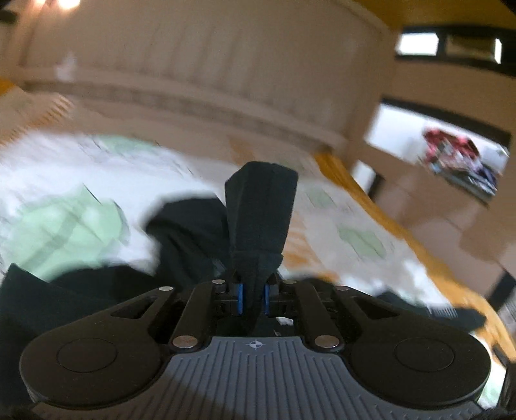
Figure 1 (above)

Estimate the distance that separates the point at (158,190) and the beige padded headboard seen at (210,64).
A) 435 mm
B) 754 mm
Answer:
B)
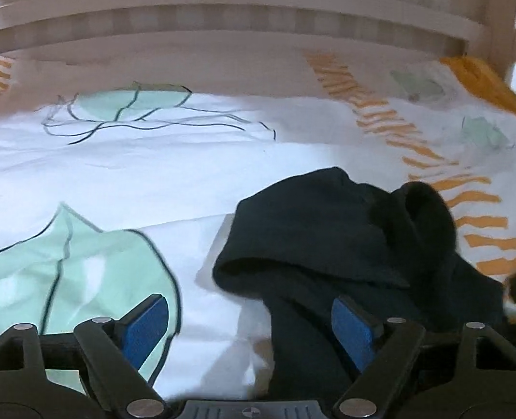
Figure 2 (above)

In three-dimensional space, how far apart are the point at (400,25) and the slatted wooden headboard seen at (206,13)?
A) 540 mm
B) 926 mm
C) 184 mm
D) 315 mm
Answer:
A)
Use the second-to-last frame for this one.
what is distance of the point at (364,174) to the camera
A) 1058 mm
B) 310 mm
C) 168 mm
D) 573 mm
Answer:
A)
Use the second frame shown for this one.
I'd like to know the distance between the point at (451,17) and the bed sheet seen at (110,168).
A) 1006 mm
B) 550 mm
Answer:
A)
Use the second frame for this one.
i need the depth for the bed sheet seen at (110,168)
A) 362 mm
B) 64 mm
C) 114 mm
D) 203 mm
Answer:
A)
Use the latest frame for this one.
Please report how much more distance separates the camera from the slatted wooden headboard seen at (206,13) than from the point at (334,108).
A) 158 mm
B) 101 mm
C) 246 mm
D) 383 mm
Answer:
C)
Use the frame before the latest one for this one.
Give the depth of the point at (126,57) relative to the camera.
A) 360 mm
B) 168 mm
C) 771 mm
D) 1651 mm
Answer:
C)
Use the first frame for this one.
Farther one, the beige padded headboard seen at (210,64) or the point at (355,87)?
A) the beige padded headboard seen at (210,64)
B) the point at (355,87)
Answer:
B)
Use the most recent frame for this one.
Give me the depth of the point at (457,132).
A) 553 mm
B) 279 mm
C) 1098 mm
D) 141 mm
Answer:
A)
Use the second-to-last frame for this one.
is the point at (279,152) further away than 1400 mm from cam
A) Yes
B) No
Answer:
B)
